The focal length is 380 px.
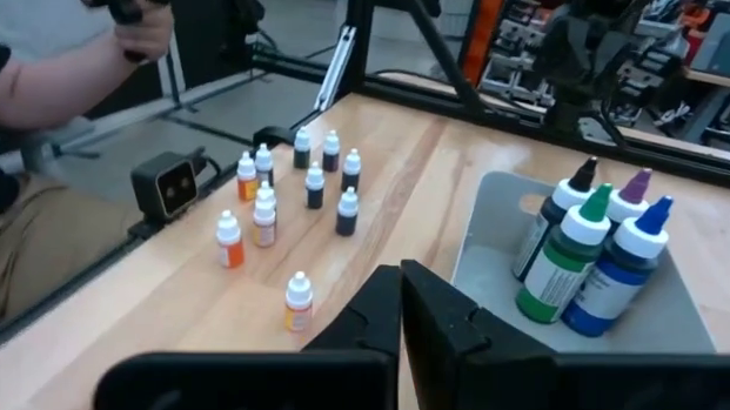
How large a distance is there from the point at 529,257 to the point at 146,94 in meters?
2.34

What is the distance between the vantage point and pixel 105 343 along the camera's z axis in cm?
24.0

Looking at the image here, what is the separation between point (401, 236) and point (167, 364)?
339 mm

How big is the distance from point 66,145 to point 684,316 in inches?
84.46

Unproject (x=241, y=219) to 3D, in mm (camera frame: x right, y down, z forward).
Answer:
(-116, 13, 360)

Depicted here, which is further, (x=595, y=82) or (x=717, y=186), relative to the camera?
(x=717, y=186)

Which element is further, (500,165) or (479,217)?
(500,165)

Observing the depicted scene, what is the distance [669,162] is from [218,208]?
0.64 meters

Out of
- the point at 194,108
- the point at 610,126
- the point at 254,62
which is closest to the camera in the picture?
the point at 610,126

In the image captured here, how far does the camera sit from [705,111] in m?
1.86

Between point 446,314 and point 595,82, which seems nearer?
point 446,314

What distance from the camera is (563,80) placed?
392 mm

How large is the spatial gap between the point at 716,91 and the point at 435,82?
190.7cm

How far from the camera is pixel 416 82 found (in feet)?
2.31

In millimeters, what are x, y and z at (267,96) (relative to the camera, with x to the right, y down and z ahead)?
(-632, -702, 2496)

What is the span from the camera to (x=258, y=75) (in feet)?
9.26

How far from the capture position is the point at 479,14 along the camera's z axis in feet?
6.83

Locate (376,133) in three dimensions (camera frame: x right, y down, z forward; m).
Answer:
(0.017, -0.104, 0.560)

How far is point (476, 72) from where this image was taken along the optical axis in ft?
7.02

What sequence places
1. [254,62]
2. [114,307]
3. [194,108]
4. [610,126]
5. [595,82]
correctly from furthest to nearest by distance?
[194,108]
[254,62]
[610,126]
[595,82]
[114,307]

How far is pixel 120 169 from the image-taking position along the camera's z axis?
5.236 feet

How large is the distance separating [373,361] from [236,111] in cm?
241.1

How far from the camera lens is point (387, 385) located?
0.122ft
